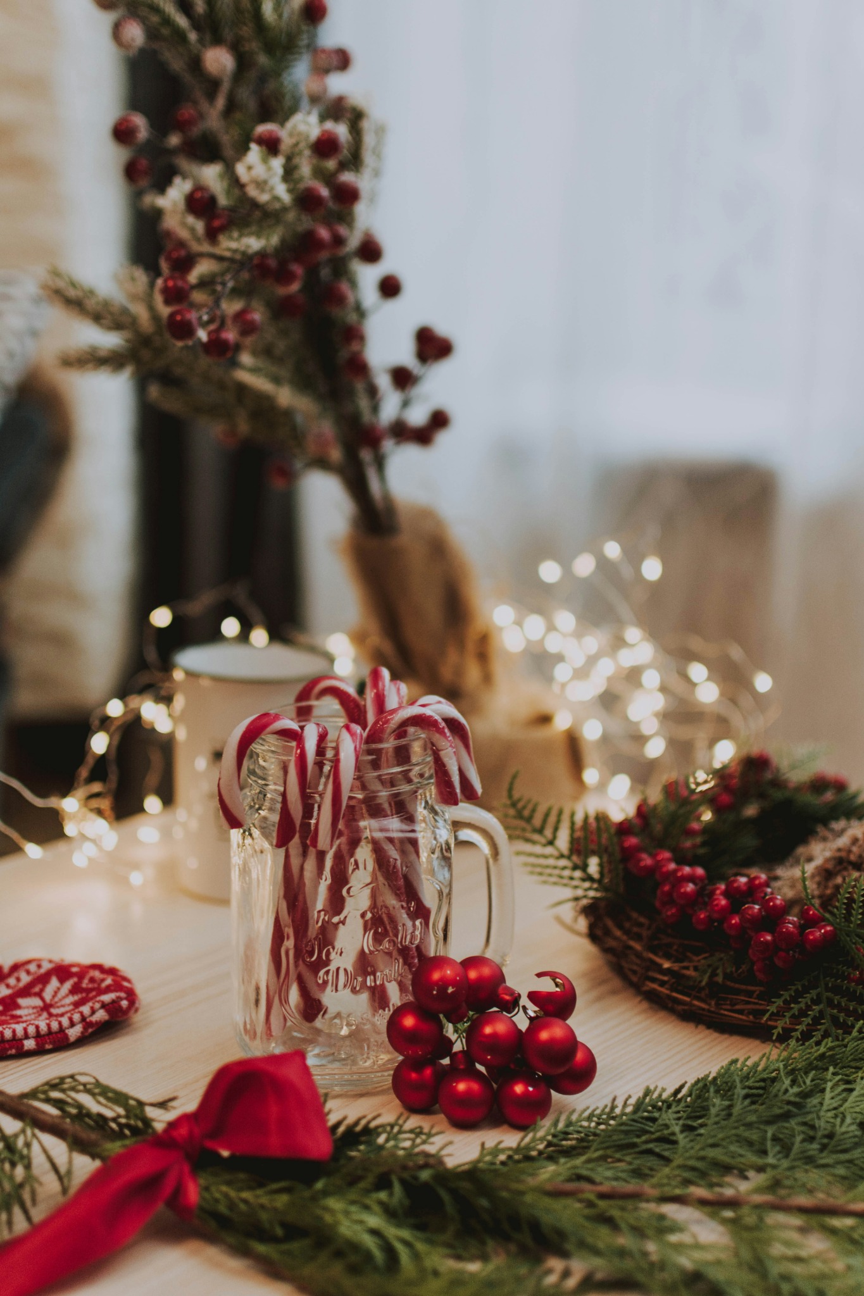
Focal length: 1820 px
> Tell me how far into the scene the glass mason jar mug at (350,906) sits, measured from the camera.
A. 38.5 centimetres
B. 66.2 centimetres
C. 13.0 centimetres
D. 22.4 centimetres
B
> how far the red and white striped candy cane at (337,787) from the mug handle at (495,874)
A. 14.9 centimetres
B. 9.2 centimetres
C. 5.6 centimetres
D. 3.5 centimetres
B
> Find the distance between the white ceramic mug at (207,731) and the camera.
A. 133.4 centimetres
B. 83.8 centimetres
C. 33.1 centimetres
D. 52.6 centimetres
B
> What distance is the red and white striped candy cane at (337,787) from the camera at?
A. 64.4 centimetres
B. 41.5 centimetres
A
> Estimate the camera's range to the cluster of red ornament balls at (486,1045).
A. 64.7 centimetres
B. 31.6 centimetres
A
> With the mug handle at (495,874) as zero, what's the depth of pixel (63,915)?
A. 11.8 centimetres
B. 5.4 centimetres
A
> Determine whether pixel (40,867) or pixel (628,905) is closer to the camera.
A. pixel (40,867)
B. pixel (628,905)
B
